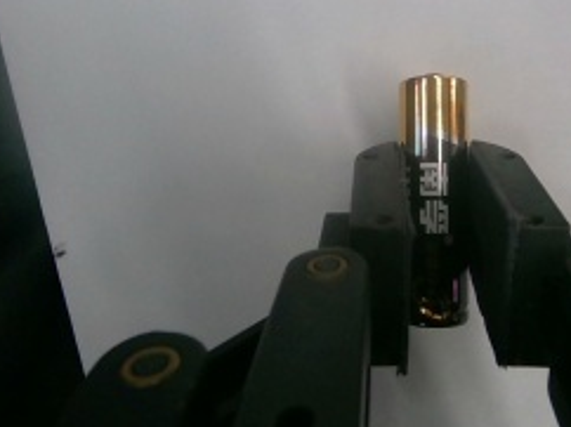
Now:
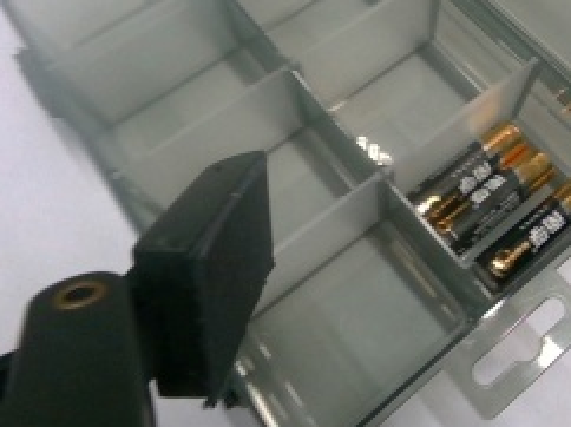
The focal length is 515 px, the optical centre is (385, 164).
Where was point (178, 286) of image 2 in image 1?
on the gripper
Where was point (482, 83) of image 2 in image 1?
out of view
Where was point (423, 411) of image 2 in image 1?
out of view
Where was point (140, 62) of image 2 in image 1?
out of view
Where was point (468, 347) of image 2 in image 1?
out of view
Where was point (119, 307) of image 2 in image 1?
on the gripper
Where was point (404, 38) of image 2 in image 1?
out of view
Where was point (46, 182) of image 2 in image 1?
out of view
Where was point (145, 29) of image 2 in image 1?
out of view
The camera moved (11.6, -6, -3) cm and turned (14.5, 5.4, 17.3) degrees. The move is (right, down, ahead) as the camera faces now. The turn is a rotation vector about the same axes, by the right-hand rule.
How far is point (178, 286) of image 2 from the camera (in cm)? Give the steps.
Match in image 1: it moves with the camera, so can't triangulate
Estimated depth ≈ 6.7 cm
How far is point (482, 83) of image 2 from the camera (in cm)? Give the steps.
Match in image 1: out of view, so can't triangulate
Estimated depth ≈ 20.6 cm
